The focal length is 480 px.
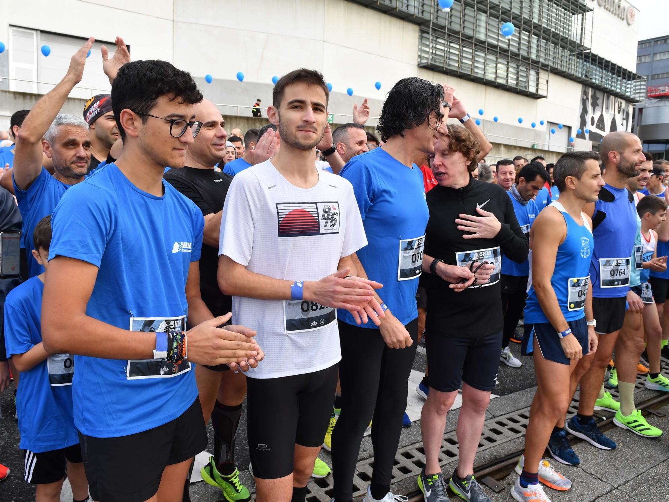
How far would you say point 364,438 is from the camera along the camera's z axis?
3314 millimetres

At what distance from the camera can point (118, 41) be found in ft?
8.03

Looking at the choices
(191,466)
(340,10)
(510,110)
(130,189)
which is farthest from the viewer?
(510,110)

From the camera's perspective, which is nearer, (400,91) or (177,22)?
(400,91)

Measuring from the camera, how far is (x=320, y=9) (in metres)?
20.7

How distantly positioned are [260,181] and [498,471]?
2454mm

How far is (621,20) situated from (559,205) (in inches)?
1834

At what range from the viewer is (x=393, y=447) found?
2524 mm

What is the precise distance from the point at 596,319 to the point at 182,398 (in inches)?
117

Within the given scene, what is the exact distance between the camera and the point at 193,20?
17.9 meters

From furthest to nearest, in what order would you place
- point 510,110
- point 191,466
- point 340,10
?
point 510,110 → point 340,10 → point 191,466

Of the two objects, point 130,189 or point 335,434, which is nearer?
point 130,189

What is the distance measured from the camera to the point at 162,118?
63.6 inches

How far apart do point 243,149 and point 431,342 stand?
18.5 feet

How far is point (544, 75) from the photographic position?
3214 cm

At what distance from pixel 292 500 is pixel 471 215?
69.2 inches

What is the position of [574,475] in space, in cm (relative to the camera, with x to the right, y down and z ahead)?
(157, 146, 308)

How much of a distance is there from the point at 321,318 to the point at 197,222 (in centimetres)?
65

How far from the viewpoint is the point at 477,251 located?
2734 mm

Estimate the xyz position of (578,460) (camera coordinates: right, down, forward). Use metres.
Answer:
(1.65, 1.42, 3.20)

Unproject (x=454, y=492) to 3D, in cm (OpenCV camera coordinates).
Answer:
(70, 141, 278)

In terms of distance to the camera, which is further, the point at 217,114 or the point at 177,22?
the point at 177,22

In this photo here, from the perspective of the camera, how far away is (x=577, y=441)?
352cm
